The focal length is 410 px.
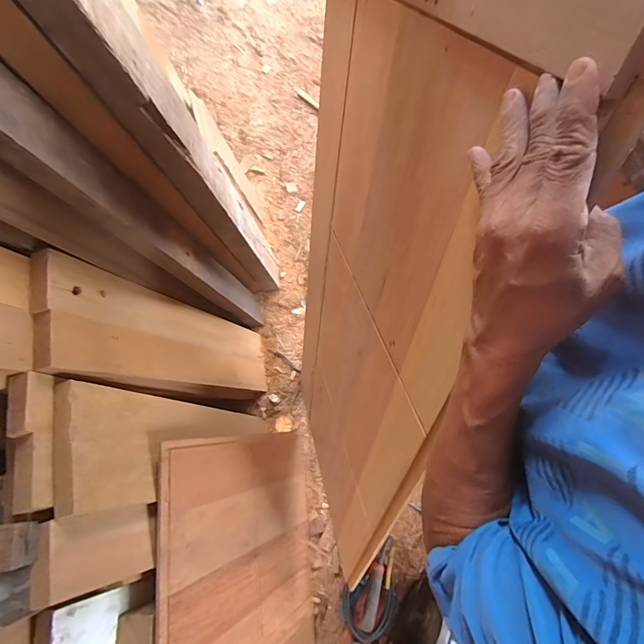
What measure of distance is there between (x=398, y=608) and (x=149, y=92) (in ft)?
4.377

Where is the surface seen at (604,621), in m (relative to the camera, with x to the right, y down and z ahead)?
(0.135, 0.143, 0.195)

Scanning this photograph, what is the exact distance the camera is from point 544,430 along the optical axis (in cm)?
27.7

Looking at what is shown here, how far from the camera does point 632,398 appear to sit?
0.234 m

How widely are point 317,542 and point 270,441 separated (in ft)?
1.162

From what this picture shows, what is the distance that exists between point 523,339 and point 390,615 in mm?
1140

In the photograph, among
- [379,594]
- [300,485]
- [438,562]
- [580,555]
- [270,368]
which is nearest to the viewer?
[580,555]

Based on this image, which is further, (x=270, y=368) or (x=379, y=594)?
(x=270, y=368)

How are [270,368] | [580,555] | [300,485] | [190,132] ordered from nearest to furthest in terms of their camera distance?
[580,555], [190,132], [300,485], [270,368]

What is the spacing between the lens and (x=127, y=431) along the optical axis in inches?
28.23

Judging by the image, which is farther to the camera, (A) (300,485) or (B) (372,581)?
(A) (300,485)

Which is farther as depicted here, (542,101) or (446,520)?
(446,520)

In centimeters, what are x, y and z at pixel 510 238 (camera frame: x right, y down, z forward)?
(11.3, -5.0, 24.4)

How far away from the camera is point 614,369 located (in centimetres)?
27.0

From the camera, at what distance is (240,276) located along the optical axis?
1211 mm

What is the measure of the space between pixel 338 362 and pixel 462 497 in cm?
48.9

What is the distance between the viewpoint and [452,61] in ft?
1.138

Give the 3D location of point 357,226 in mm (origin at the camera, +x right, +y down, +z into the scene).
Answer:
(53, -144, 614)

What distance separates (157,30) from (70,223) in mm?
1478

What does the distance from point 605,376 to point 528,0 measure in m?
0.243

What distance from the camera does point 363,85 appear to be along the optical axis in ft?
1.743

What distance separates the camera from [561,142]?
0.222 metres

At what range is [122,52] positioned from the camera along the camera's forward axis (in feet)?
1.739
